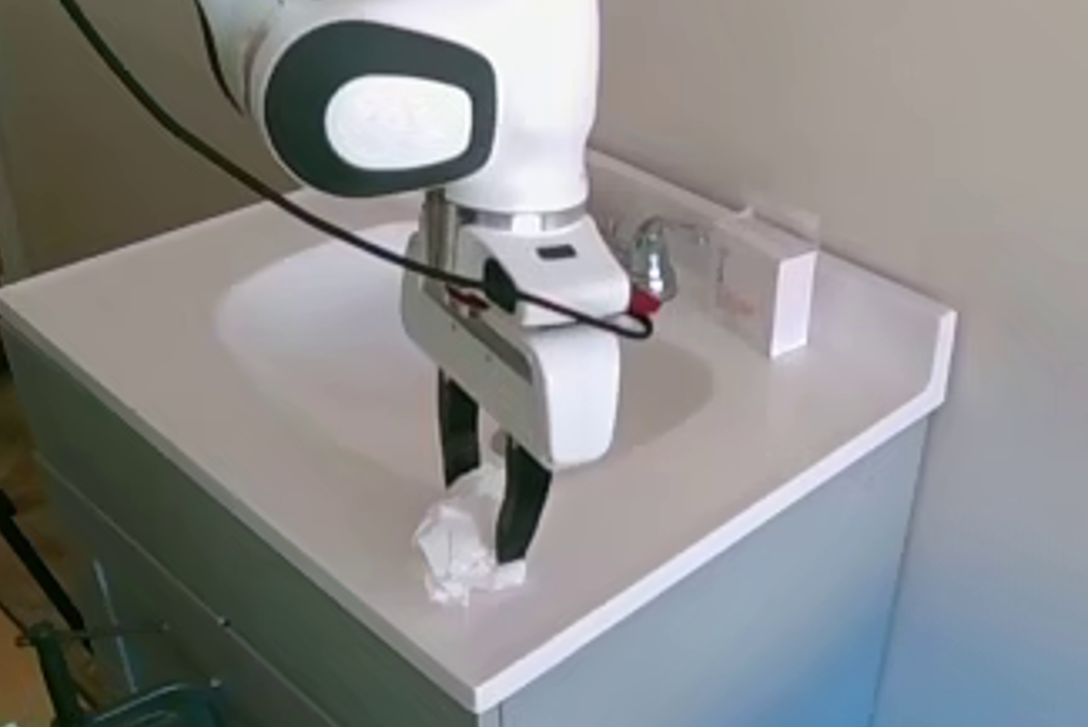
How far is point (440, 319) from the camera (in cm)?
78.2
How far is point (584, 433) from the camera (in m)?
0.70
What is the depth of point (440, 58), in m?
0.62
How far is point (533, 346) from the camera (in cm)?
67.4
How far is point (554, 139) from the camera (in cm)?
67.3
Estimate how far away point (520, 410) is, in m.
0.71
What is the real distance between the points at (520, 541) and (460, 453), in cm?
8.0
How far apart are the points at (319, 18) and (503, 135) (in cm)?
10.4
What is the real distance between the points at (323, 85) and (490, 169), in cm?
10.0
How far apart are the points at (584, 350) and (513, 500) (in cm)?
12.0
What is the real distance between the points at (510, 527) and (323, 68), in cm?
28.5
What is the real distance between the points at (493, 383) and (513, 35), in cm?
19.2
